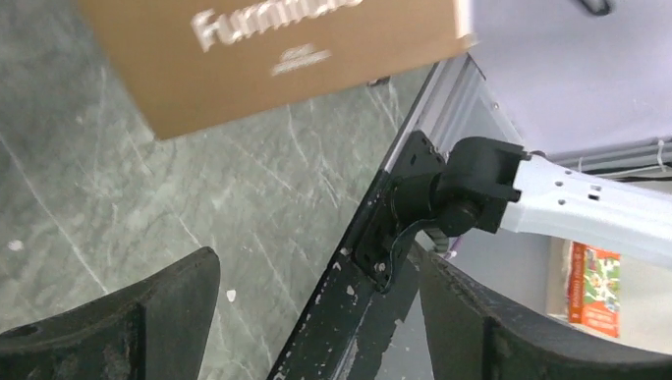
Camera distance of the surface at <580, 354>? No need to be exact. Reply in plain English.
From where the picture was taken, the surface at <580, 354> is about 6 cm away.

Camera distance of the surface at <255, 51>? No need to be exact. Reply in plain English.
From where the picture was taken, the surface at <255, 51> is about 19 cm away.

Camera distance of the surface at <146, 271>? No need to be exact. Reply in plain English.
From where the picture was taken, the surface at <146, 271> is about 33 cm away.

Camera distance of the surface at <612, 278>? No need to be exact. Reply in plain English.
From where the picture was taken, the surface at <612, 278> is about 77 cm away.

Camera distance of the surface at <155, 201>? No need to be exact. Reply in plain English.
From where the picture was taken, the surface at <155, 201> is about 34 cm away.

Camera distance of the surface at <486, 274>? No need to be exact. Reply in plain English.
From where the picture was taken, the surface at <486, 274> is about 61 cm away.

